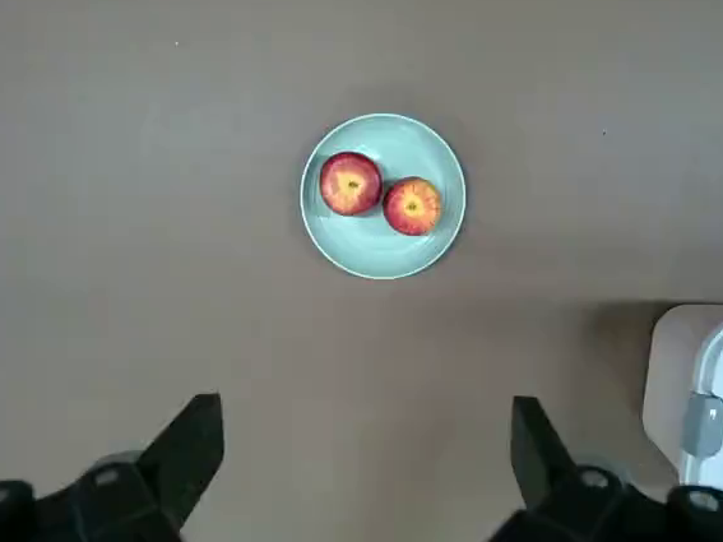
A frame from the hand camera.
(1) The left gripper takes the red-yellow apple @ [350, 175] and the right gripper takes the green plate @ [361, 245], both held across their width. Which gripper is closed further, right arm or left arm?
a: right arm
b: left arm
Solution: b
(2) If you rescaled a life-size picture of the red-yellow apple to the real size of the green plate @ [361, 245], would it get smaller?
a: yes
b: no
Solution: b
